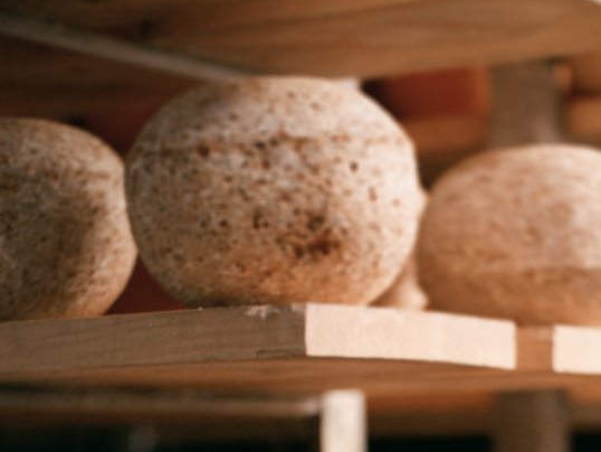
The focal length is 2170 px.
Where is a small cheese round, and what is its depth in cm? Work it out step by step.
Location: (273, 194)
Endpoints: (126, 189), (421, 196)
Apparent size = sqrt((421 - 126)^2 + (196 - 189)^2) = 295 px
True size: about 20.0 cm
Depth = focal length * true size / apparent size = 2170 * 20.0 / 295 = 147.1 cm
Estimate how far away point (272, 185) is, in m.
1.451
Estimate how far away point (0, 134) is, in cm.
155.8
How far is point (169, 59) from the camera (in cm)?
182.0
